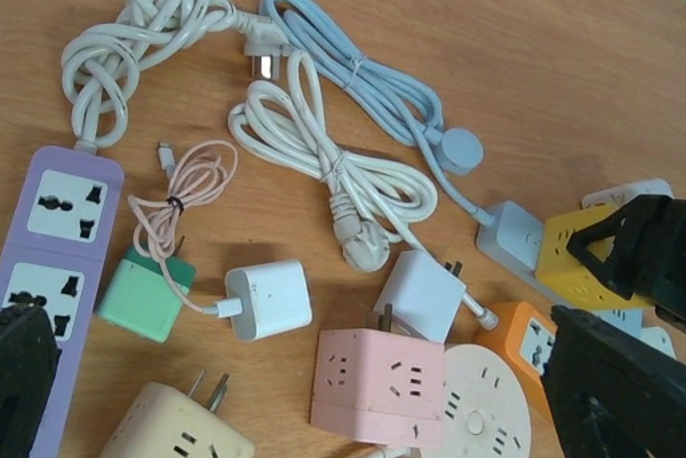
Camera-to-purple power strip range, in centimeters?
Answer: Around 27 cm.
left or right for the green charger
Answer: The green charger? left.
How far should the end effector advance along its axis to be level with the green charger, in centimeters?
Answer: 14 cm more.
